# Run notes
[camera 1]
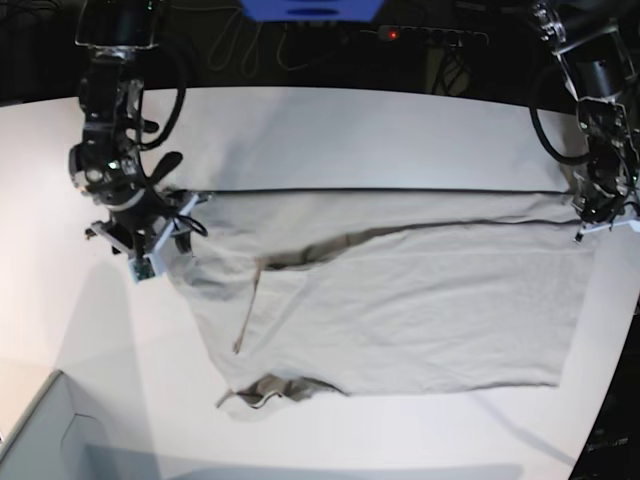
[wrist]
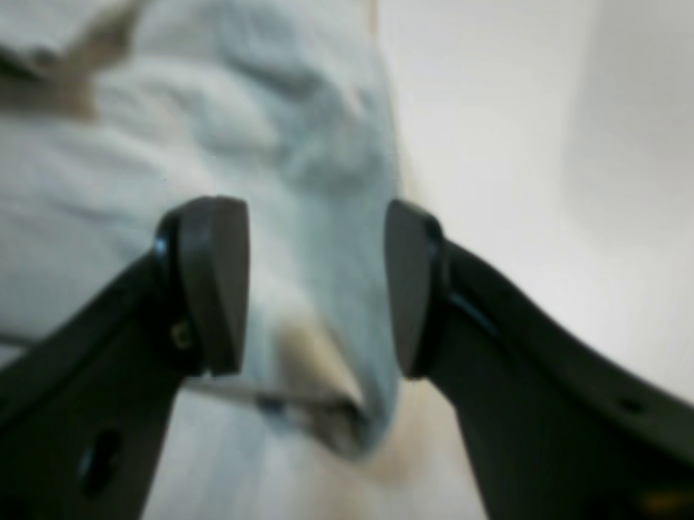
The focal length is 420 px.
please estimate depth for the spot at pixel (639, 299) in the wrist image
214 millimetres
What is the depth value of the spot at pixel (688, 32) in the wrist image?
247 millimetres
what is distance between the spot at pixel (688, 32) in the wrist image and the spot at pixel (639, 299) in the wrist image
158 millimetres
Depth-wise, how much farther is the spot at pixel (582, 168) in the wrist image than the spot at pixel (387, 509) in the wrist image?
43 millimetres
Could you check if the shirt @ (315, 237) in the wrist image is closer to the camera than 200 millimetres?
yep
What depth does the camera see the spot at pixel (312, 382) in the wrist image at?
170 millimetres
